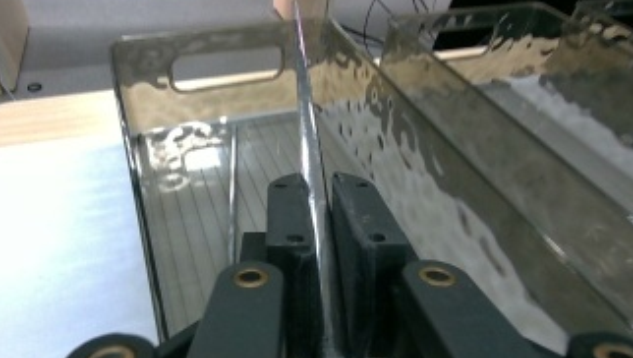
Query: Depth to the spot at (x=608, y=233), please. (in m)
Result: It's 0.202 meters away.
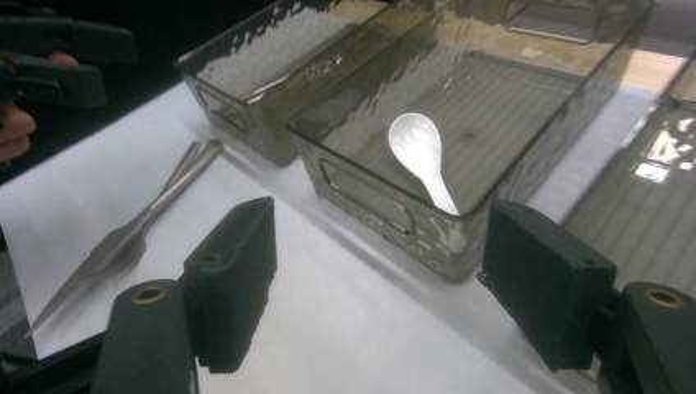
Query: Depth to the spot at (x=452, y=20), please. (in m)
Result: It's 0.351 meters away.
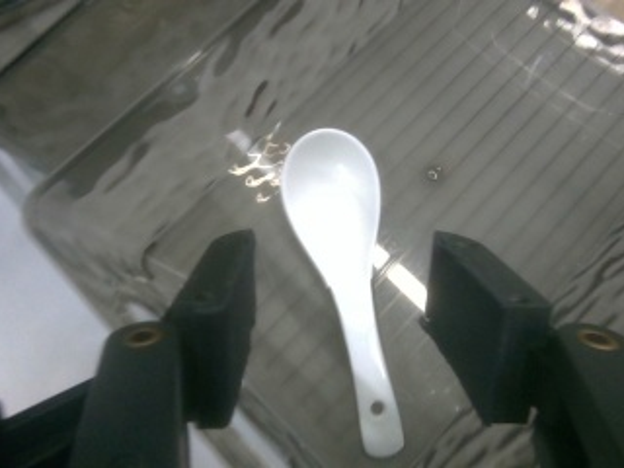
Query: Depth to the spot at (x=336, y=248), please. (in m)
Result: It's 0.181 meters away.
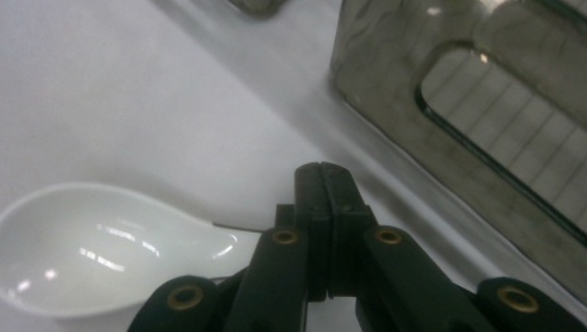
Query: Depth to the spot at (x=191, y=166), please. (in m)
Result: It's 0.123 meters away.
